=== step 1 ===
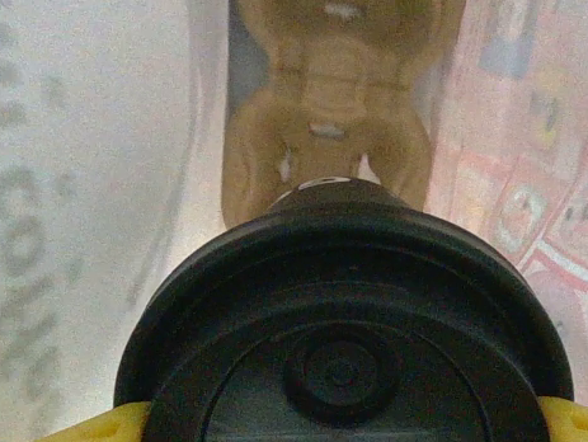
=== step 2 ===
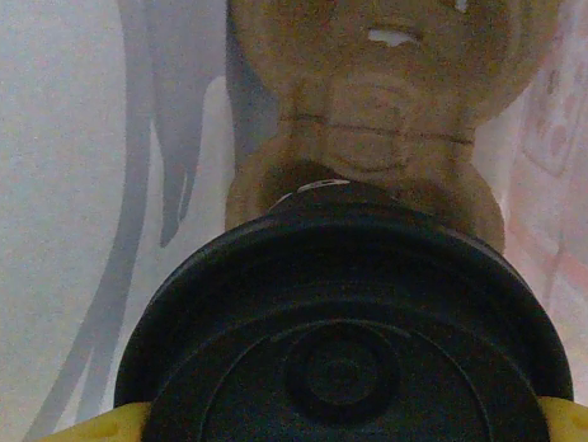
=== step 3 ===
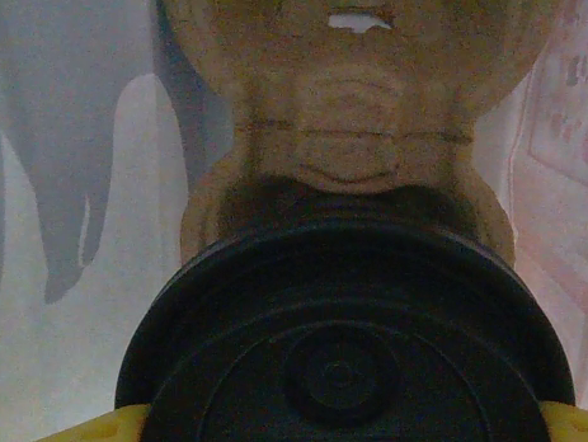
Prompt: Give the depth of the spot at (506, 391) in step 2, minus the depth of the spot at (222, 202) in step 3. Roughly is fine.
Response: -23 millimeters.

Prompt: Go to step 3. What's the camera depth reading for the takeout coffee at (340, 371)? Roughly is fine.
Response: Approx. 76 millimeters.

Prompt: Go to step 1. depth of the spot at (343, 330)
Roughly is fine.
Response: Approx. 76 millimeters.

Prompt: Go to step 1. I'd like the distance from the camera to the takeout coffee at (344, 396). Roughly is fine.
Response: Approx. 78 millimeters.

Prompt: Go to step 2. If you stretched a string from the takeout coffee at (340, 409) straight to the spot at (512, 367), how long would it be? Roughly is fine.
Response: Approx. 29 millimeters.

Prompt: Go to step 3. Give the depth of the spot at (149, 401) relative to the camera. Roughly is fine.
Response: Approx. 89 millimeters.

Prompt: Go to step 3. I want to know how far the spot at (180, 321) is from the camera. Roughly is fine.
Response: Approx. 86 millimeters.

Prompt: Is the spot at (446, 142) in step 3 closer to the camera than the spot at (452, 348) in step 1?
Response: No.

